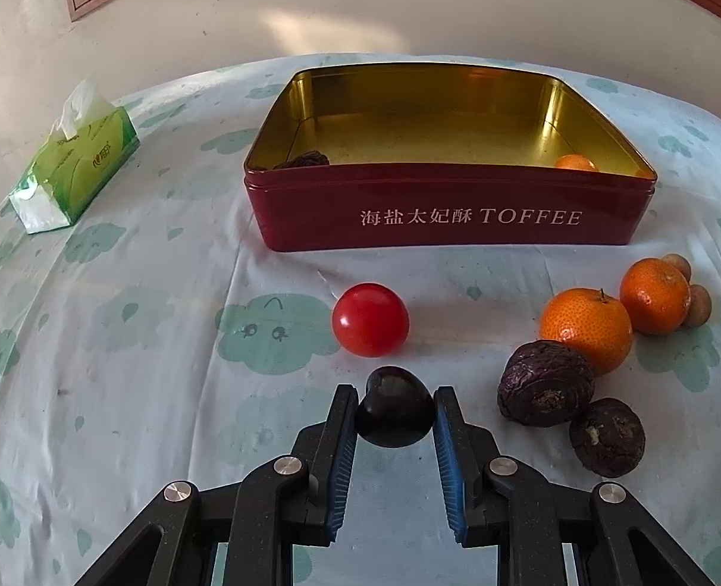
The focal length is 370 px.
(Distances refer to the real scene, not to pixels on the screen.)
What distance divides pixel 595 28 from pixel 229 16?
653mm

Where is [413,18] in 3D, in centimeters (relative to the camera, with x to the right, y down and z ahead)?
(7.6, -46.1, 48.3)

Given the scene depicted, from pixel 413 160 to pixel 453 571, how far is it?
246 millimetres

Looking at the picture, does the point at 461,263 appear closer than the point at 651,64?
Yes

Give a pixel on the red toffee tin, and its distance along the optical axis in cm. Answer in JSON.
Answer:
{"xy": [452, 209], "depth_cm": 17.5}

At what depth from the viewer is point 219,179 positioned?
0.257 m

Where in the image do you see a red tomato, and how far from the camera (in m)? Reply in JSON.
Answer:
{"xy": [372, 319], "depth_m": 0.141}

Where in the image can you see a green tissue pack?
[77,158]

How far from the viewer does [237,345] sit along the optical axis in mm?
165

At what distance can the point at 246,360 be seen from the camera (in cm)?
16.0

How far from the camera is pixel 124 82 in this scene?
57.9cm

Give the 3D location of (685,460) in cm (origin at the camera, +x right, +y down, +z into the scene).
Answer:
(14.5, 7.7, 10.3)

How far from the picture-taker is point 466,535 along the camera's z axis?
0.205 ft

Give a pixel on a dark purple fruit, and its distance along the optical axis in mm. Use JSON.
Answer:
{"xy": [392, 404], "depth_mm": 109}

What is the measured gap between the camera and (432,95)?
28.9 cm

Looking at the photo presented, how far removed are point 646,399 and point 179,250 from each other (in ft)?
0.894

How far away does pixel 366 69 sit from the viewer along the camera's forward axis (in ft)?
0.893

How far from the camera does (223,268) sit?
197 millimetres

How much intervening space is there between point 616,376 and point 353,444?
0.408ft

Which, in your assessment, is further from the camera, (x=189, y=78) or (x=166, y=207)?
(x=189, y=78)

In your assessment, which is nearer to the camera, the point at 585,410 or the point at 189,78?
the point at 585,410
